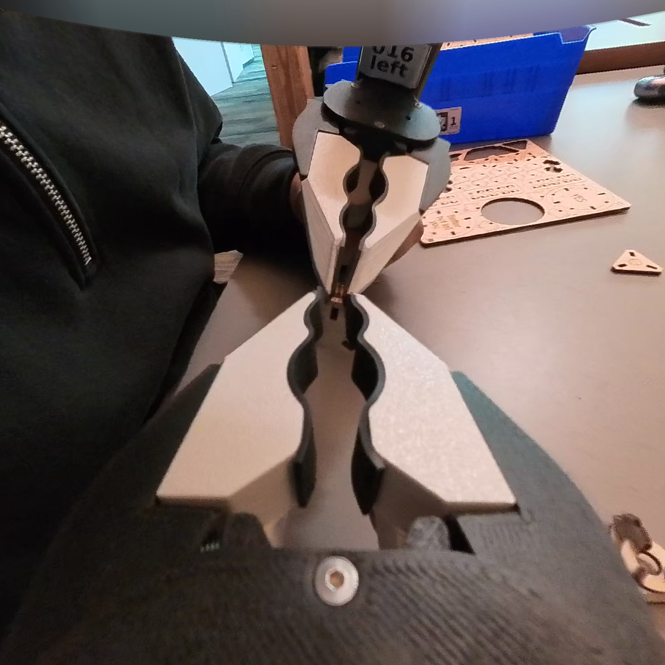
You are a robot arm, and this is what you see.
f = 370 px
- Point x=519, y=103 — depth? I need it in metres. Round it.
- Depth: 0.42 m.
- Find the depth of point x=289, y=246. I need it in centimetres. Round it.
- Somewhere near 34 cm.
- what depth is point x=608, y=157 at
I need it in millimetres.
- Looks like 383 mm.
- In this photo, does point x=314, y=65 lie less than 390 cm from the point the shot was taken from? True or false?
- true
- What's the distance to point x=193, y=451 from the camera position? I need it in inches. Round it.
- Its depth is about 3 in.
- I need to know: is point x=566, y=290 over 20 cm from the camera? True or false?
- true
